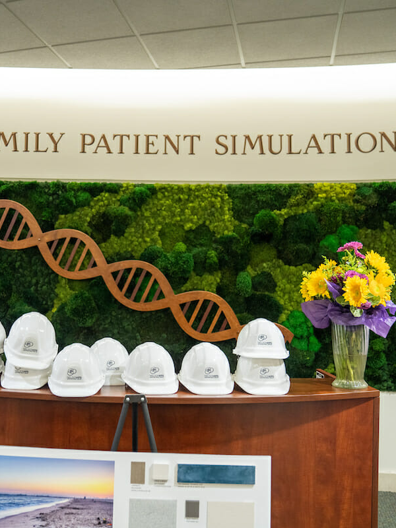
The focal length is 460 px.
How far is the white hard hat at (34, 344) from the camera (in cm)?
205.9
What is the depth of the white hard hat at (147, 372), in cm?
198.7
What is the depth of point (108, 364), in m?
2.18
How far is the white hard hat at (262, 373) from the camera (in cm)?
205.3
